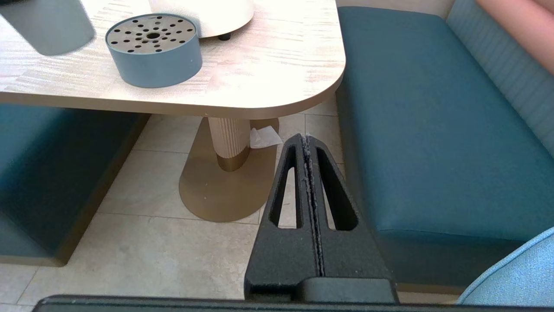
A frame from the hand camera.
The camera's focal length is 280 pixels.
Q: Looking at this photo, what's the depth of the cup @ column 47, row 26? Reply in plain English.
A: The z-distance from the camera to the cup @ column 47, row 26 is 26.0 cm.
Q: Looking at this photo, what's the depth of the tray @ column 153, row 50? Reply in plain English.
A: The z-distance from the camera to the tray @ column 153, row 50 is 34.8 cm.
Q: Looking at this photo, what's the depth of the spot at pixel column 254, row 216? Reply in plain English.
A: The z-distance from the camera to the spot at pixel column 254, row 216 is 105.1 cm.
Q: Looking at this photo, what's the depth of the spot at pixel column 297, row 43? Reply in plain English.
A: The z-distance from the camera to the spot at pixel column 297, row 43 is 44.5 cm.
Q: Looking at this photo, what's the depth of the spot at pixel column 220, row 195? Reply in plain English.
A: The z-distance from the camera to the spot at pixel column 220, row 195 is 111.7 cm.
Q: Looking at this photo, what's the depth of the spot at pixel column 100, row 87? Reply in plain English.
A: The z-distance from the camera to the spot at pixel column 100, row 87 is 36.7 cm.
